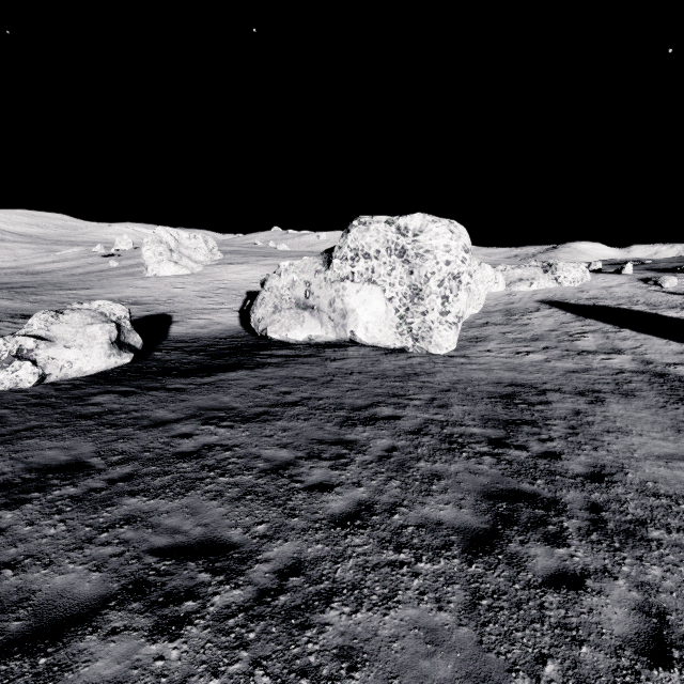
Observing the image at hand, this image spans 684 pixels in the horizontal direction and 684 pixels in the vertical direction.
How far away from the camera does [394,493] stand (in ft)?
22.1

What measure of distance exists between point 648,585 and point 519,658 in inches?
103

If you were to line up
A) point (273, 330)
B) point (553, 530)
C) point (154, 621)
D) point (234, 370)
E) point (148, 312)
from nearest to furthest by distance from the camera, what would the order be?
point (154, 621), point (553, 530), point (234, 370), point (273, 330), point (148, 312)

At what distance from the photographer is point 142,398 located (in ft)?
37.1

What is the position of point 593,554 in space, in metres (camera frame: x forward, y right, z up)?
(5.43, 3.99, -3.37)

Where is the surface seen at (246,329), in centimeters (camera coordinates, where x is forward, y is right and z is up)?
(2973, -832, 107)

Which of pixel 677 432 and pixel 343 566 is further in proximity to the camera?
pixel 677 432

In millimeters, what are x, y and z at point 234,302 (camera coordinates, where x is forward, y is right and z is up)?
(40812, -12818, 4655)

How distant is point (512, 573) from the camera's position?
4.99m

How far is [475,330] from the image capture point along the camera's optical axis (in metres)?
24.4

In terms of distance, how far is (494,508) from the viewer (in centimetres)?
642

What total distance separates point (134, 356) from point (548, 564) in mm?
16393

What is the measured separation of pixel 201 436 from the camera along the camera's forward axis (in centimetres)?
870

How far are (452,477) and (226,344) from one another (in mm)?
17952

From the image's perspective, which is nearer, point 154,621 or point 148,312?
point 154,621

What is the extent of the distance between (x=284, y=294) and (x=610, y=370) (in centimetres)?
1757

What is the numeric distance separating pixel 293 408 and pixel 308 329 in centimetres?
893

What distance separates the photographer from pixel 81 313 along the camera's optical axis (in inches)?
585

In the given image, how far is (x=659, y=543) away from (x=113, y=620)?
8.19 m

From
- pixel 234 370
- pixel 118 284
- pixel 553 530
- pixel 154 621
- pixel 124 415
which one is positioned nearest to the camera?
pixel 154 621

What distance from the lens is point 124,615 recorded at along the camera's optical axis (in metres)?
4.09

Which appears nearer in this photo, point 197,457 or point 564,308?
point 197,457

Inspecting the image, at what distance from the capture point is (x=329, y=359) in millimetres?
17625
